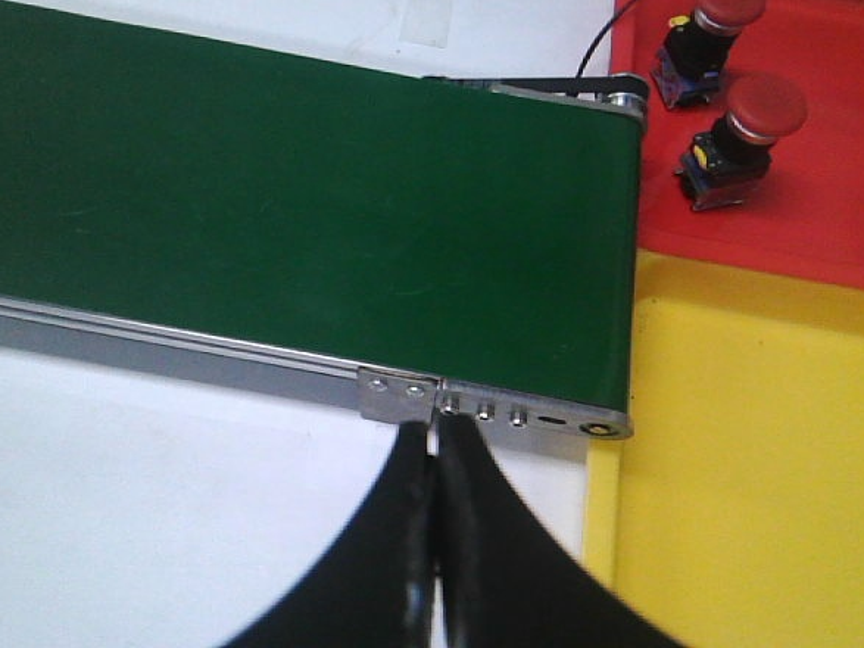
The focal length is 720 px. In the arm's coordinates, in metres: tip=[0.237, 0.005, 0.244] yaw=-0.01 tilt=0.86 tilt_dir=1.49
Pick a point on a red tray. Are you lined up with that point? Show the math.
Red tray: pixel (823, 220)
Going straight down, the gripper lands at: (410, 603)
Error right in the picture: about 0.236 m
Error up in the picture: about 0.196 m
Picture right, in the arm's axes = (cos(yaw), sin(yaw)) = (cos(-0.01), sin(-0.01)) = (1.000, -0.010)
Picture up, in the arm's axes = (-sin(yaw), cos(yaw)) = (0.010, 1.000)
Move = error right * picture right + error up * picture up = 0.236 * (1.000, -0.010) + 0.196 * (0.010, 1.000) = (0.238, 0.194) m
New position = tip + move = (0.237, 0.005) + (0.238, 0.194) = (0.475, 0.199) m
Distance to move = sqrt(0.238^2 + 0.194^2) = 0.307 m
Lined up (within 0.02 m)? 0.307 >= 0.02, so no
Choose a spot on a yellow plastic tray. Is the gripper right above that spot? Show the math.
Yellow plastic tray: pixel (748, 519)
Going straight down, the gripper lands at: (410, 603)
Error right in the picture: about 0.158 m
Error up in the picture: about 0.035 m
Picture right, in the arm's axes = (cos(yaw), sin(yaw)) = (cos(-0.01), sin(-0.01)) = (1.000, -0.010)
Picture up, in the arm's axes = (-sin(yaw), cos(yaw)) = (0.010, 1.000)
Move = error right * picture right + error up * picture up = 0.158 * (1.000, -0.010) + 0.035 * (0.010, 1.000) = (0.158, 0.033) m
New position = tip + move = (0.237, 0.005) + (0.158, 0.033) = (0.395, 0.038) m
Distance to move = sqrt(0.158^2 + 0.033^2) = 0.161 m
Lined up (within 0.02 m)? 0.161 >= 0.02, so no
